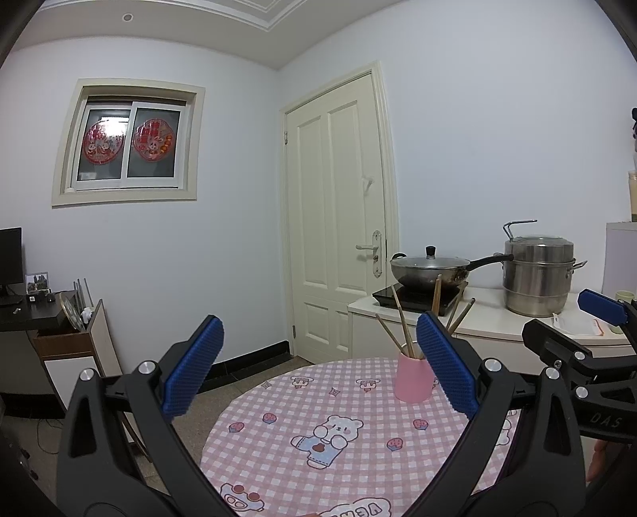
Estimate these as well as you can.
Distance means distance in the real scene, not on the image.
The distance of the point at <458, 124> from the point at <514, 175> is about thirty-six centimetres.
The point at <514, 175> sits seventy-eight centimetres from the camera.
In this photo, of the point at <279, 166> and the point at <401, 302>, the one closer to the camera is the point at <401, 302>.
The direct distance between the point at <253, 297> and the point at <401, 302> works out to one hundred twenty-nine centimetres.
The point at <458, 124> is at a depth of ninety-three centimetres.
